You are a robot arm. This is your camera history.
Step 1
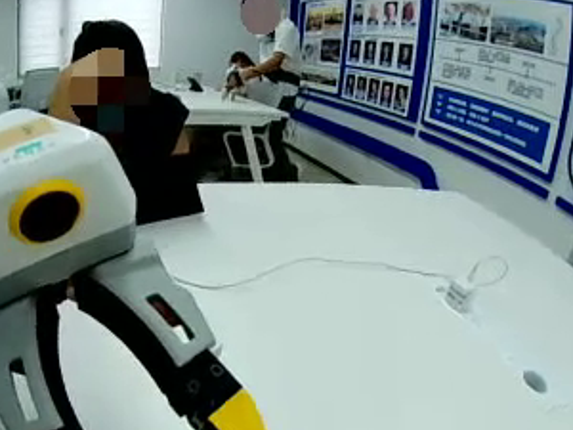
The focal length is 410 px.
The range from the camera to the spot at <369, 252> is 0.67 m.
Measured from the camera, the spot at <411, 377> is 0.39 m away.
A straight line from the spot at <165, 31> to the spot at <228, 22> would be 0.72 m long.
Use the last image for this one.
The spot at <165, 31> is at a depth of 4.04 m.
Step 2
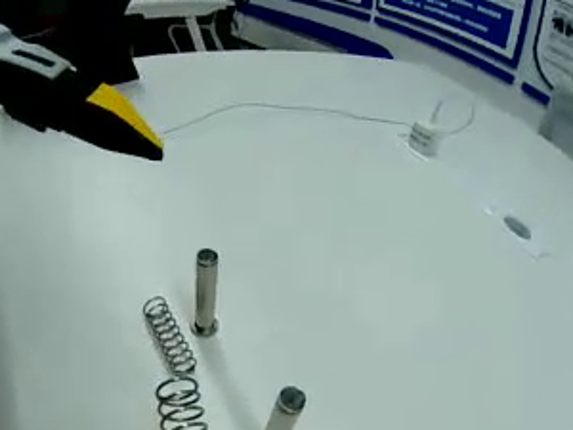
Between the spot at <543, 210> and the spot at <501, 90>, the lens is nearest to the spot at <543, 210>.
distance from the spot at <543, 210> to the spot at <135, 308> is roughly 0.53 m
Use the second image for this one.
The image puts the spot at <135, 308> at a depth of 0.24 m.
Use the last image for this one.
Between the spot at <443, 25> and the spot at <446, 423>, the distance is 2.59 m.
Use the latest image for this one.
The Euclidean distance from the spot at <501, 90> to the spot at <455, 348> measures 2.26 m.
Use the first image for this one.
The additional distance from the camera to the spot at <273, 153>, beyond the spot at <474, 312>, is 2.25 m.
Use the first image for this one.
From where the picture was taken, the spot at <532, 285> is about 0.69 m away.
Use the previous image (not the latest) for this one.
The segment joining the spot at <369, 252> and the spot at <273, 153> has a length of 2.20 m.
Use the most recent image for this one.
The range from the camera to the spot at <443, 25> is 2.22 m.
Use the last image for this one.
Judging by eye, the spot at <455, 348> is 0.26 m from the camera.
